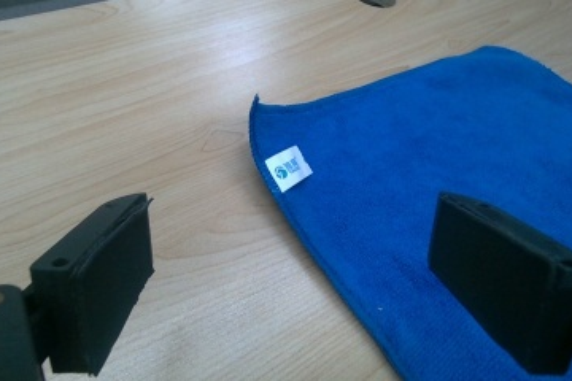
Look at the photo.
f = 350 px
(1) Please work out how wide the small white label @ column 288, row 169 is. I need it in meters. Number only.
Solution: 0.020
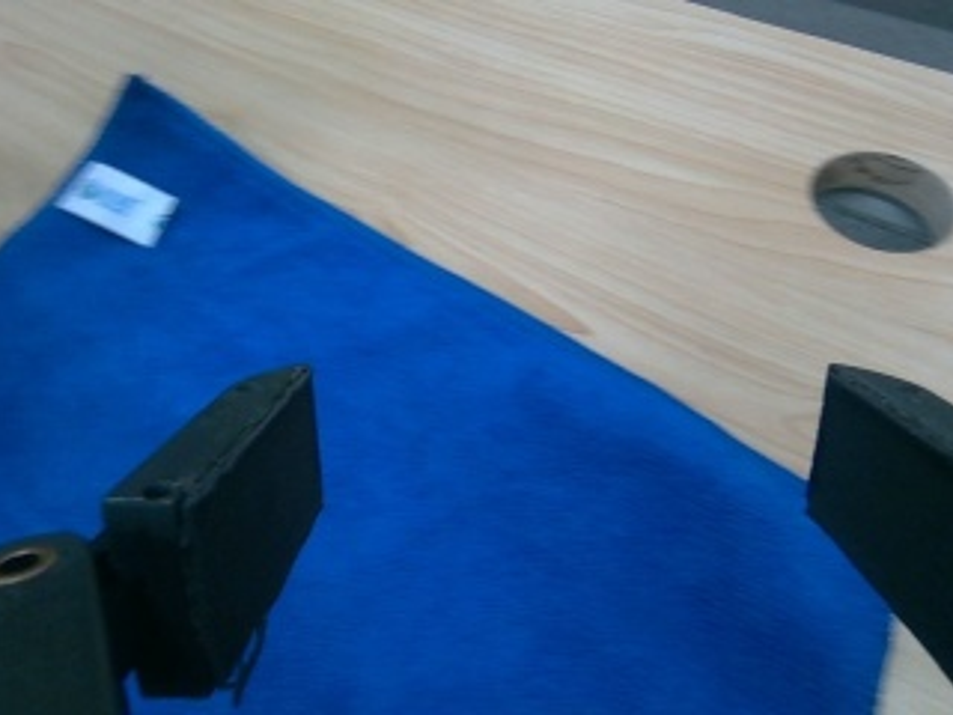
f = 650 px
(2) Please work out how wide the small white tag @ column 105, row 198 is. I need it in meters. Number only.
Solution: 0.020
